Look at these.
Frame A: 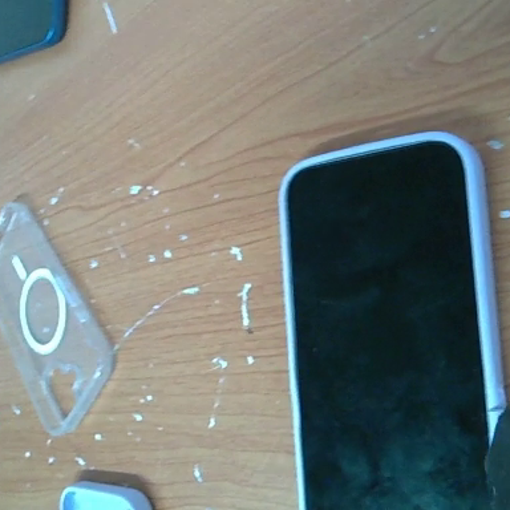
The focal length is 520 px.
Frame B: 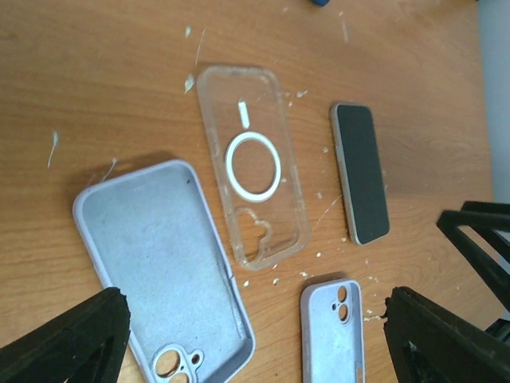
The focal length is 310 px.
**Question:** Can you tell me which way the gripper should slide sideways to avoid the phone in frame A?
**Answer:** Left.

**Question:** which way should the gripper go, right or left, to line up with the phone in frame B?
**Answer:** Right.

